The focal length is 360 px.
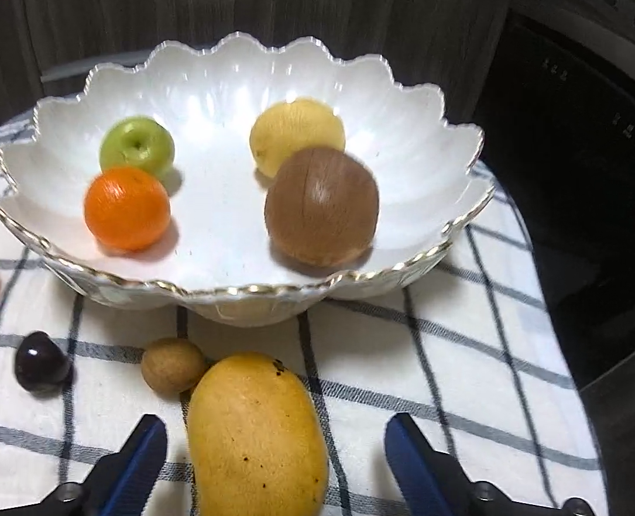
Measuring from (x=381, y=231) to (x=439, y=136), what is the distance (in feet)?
0.274

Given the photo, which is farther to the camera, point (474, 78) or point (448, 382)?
point (474, 78)

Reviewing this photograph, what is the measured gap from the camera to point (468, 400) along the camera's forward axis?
0.525 ft

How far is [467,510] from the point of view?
0.200 ft

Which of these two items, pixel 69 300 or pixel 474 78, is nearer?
pixel 69 300

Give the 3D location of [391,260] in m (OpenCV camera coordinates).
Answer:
(0.035, 0.001, 0.170)

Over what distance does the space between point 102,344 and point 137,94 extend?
0.210 m

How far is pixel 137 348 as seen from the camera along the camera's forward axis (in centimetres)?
15.3

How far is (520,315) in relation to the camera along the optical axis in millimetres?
205

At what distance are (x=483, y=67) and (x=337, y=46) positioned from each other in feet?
1.020

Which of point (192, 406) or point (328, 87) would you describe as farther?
point (328, 87)

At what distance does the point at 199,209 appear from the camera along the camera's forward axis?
0.694 ft

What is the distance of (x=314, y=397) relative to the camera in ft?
0.496

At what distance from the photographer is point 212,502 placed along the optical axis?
0.093 metres

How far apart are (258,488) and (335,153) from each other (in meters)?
0.149

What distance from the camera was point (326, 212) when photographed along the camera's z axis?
6.30 inches

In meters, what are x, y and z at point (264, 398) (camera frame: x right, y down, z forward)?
(-0.017, 0.047, 0.113)

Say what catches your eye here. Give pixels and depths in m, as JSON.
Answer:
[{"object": "brown kiwi", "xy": [322, 205], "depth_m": 0.160}, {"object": "yellow fruit", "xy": [296, 136], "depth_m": 0.198}, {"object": "green apple", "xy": [137, 144], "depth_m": 0.187}, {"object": "mango", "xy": [257, 457], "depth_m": 0.100}, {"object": "scalloped white bowl", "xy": [212, 276], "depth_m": 0.179}]
